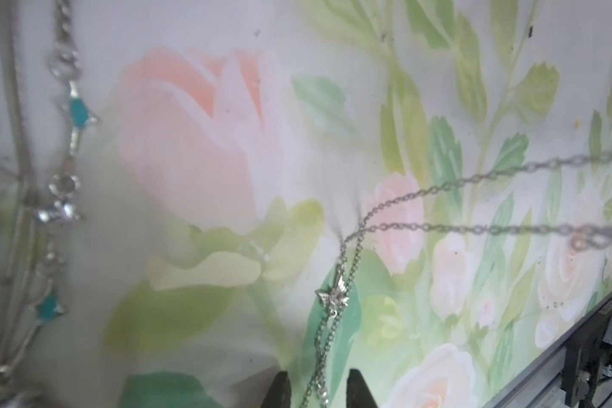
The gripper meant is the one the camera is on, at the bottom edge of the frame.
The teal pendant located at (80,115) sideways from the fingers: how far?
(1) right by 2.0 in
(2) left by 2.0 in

2

